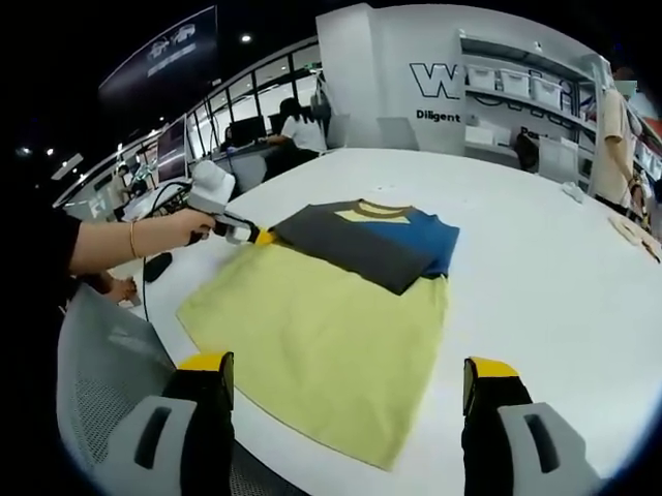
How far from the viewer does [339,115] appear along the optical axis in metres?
1.937

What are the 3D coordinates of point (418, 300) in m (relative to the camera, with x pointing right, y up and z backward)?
(0.095, -0.052, -0.259)

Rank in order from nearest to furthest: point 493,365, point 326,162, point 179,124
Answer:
1. point 493,365
2. point 179,124
3. point 326,162

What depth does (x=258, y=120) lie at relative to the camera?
2.390 metres

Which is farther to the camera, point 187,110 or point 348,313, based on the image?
point 187,110

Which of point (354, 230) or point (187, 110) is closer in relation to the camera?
point (354, 230)

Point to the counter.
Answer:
[538, 269]

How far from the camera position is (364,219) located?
1.416 ft

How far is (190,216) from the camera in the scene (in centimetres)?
27.0

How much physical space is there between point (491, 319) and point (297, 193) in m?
0.580

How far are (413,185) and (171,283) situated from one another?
655 millimetres

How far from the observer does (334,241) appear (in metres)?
0.376

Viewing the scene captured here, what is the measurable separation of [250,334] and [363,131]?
2.039m

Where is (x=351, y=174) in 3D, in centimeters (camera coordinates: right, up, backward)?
(2.9, 29.1, -71.1)

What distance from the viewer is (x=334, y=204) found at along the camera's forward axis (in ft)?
1.675

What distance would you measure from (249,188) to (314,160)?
5.079ft

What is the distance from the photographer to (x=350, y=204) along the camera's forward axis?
19.58 inches

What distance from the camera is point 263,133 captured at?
8.336 ft

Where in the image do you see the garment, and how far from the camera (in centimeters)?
(367, 243), 36.2 centimeters
